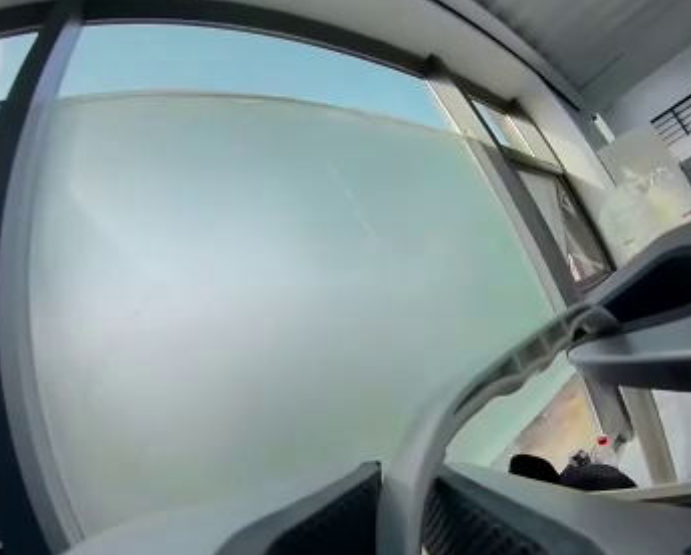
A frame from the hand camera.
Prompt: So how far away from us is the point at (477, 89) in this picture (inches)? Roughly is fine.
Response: 70 in

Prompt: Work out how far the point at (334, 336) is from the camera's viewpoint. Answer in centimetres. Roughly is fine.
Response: 65 cm

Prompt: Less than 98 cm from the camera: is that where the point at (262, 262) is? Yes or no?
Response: yes

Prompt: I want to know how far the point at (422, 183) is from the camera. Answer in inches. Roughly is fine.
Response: 41 in

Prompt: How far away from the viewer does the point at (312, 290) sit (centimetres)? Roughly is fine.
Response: 68 cm

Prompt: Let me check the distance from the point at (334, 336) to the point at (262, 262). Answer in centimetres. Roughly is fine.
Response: 22 cm

